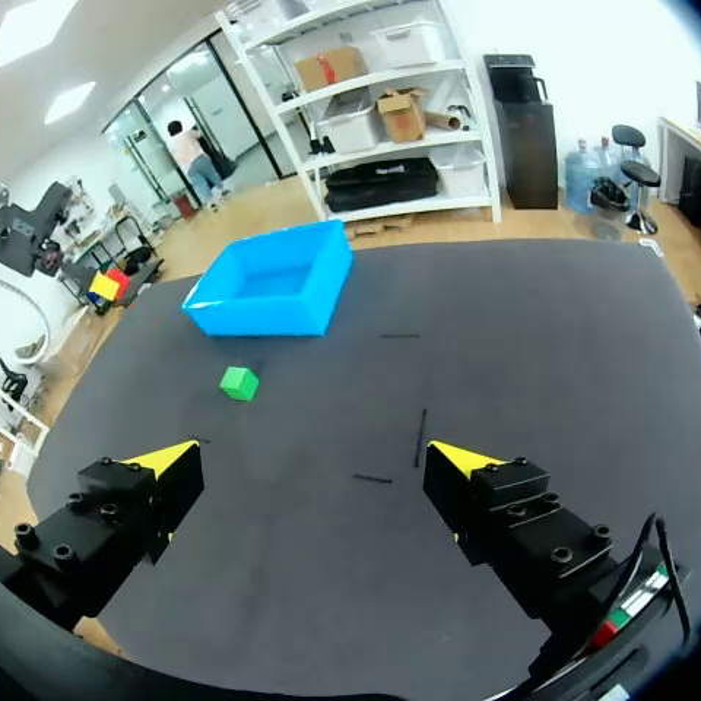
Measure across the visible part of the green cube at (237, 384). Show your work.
Physical span ≈ 4.9 cm
Endpoints: (219, 384), (259, 384)
Span in pixels = 259 - 219 = 40 px
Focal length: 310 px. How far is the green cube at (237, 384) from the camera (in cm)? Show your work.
Depth = focal length × physical span / span in pixels = 310 × 4.9 / 40 = 38.0 cm
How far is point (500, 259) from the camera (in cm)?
36.0
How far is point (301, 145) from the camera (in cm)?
286.4
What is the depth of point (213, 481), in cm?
31.0
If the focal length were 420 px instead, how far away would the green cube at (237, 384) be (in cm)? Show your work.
Depth = focal length × physical span / span in pixels = 420 × 4.9 / 40 = 51.5 cm
